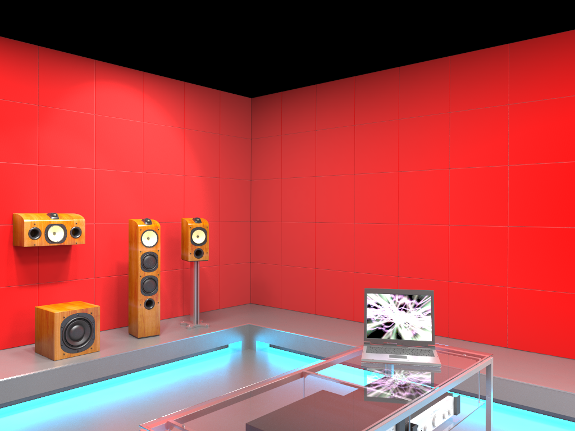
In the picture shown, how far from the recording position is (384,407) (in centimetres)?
170

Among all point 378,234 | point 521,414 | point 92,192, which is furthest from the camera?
point 378,234

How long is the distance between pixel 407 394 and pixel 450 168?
2.97 m

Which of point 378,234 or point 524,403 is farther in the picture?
point 378,234

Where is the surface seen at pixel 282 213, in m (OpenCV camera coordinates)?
(-0.05, -0.02, 5.72)

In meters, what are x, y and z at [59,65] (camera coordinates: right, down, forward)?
(-1.97, -1.30, 4.31)

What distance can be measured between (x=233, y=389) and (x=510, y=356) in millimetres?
2156

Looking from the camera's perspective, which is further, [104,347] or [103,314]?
[103,314]

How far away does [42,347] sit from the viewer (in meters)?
3.82

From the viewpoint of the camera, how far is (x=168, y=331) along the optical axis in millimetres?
4621

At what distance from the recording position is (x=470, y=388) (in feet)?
11.4

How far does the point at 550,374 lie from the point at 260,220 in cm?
347

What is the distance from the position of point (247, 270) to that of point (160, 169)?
1678mm

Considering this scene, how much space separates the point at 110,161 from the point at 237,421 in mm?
3628

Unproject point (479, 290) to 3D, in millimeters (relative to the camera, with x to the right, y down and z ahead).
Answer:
(1633, 639, 4242)

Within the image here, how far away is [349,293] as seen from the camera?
16.8ft

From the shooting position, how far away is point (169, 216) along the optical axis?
17.0 feet

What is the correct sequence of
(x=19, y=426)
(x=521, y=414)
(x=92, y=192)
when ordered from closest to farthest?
(x=19, y=426)
(x=521, y=414)
(x=92, y=192)

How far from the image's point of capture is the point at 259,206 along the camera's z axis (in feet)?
19.6

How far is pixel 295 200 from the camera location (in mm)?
5595

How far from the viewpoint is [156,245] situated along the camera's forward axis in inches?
174

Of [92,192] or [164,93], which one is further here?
[164,93]

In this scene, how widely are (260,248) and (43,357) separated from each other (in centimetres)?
275
